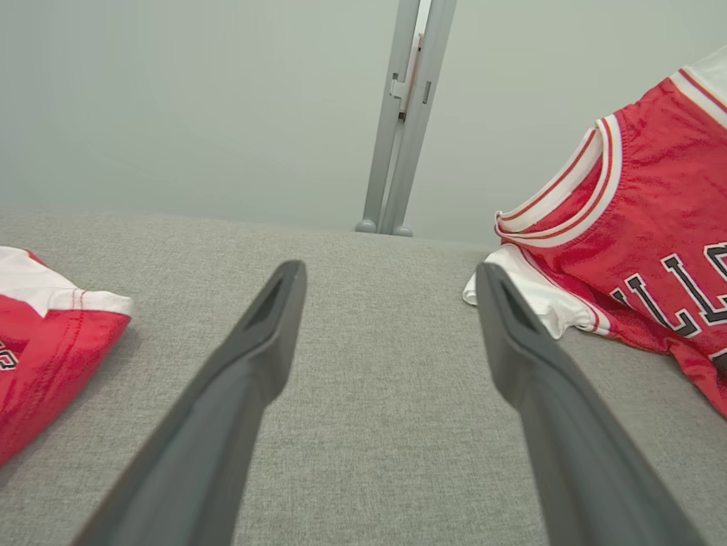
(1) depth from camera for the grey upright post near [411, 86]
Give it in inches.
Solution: 26.2 inches.
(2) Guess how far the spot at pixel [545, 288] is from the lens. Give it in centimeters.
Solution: 35.9 centimeters.
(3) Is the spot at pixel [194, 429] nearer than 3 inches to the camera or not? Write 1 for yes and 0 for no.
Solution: 1
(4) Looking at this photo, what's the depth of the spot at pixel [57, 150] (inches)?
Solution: 25.8 inches.
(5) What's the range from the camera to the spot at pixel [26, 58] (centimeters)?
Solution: 58.3 centimeters.
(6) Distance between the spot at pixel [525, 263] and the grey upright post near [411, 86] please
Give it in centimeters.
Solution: 40.6 centimeters.
